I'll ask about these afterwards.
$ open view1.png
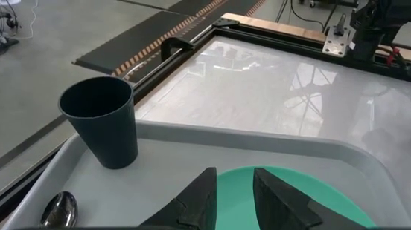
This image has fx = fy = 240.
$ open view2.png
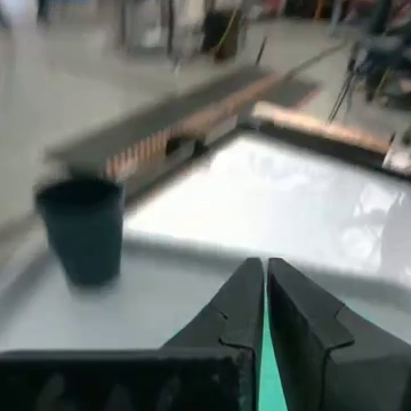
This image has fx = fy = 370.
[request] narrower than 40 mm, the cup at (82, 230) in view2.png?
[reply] no
